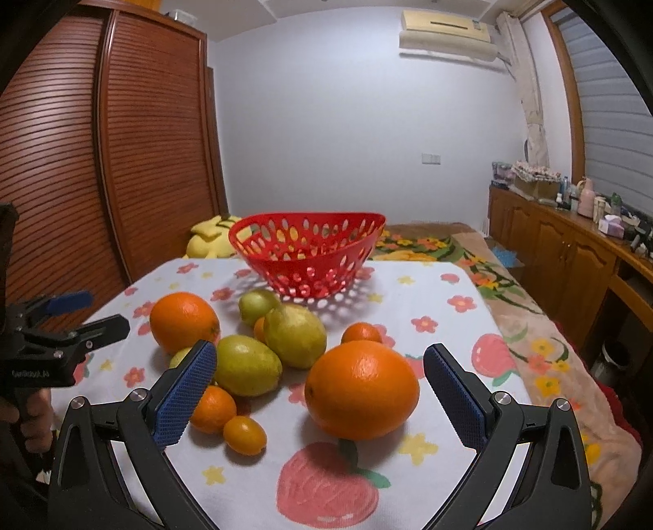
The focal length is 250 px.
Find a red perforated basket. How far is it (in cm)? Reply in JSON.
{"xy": [302, 263], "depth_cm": 29.6}
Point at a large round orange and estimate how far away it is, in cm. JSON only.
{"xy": [361, 389], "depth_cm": 14.3}
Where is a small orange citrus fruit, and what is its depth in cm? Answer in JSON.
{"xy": [216, 407], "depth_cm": 16.9}
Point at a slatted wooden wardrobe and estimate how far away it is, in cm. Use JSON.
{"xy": [127, 120], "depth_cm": 64.6}
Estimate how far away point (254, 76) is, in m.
1.774
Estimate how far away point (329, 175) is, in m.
2.130
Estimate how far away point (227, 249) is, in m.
1.157
